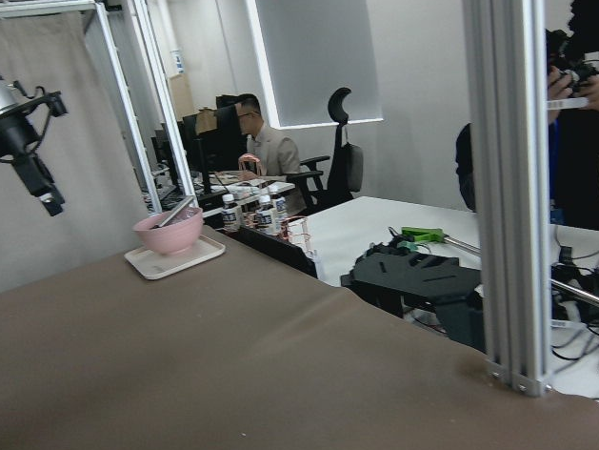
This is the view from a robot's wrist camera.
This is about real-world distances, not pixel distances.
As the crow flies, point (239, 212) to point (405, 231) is 0.50 metres.
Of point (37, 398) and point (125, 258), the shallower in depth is point (37, 398).
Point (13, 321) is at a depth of 1.02 metres.
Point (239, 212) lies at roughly 1.36 metres from the camera.
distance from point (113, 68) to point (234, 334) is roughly 1.59 metres
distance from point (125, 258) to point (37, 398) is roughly 0.66 metres
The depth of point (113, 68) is 1.90 metres.
